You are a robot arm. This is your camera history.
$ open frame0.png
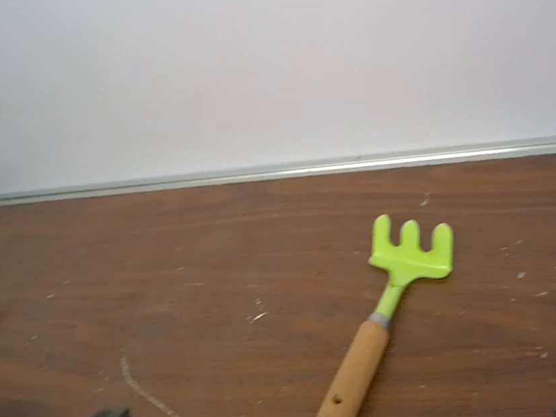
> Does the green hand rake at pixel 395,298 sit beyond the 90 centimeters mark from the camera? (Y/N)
N
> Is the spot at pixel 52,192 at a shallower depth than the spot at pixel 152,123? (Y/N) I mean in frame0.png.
N
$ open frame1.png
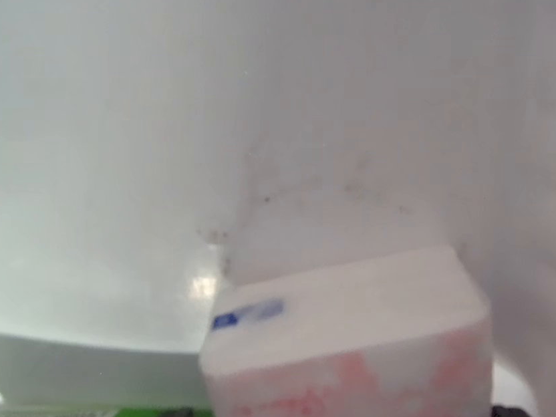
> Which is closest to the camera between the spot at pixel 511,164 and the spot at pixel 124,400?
spot at pixel 511,164
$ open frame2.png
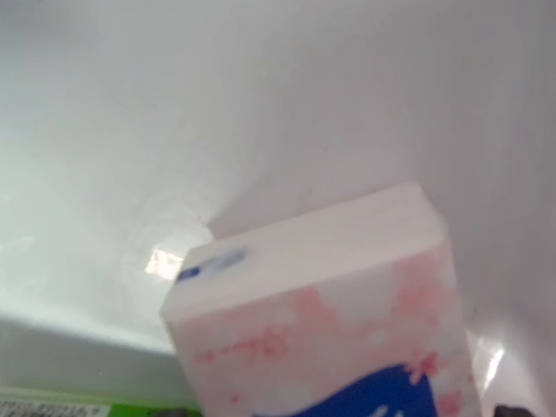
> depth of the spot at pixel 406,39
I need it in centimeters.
9.0
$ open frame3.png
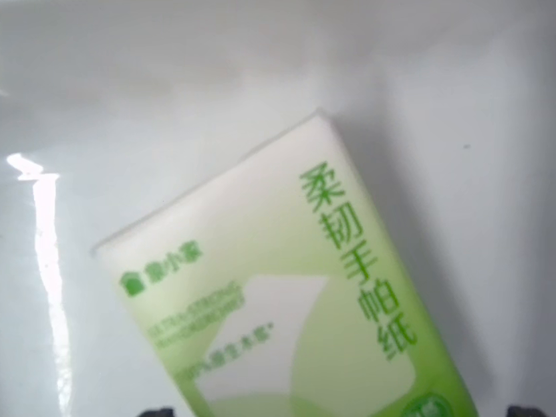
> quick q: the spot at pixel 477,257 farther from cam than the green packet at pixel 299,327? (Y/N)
Y
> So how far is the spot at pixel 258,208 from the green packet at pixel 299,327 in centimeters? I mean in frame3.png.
2.3
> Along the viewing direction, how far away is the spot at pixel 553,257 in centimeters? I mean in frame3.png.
11.8
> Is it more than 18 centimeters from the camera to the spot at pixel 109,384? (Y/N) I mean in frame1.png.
N
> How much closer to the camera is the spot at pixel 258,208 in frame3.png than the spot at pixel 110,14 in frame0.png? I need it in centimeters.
42.4
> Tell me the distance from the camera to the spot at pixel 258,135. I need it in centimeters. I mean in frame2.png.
9.8
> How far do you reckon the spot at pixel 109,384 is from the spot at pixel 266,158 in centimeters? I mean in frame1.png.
6.8
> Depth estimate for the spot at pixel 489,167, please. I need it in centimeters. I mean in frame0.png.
47.6
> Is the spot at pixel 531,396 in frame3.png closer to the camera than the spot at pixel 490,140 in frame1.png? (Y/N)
N
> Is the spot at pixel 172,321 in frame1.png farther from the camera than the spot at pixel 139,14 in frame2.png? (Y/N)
Y
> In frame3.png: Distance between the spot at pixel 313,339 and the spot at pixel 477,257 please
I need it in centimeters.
5.7
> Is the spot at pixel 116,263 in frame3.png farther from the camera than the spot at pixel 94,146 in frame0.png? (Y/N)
N
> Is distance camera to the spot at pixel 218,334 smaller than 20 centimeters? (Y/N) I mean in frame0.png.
N
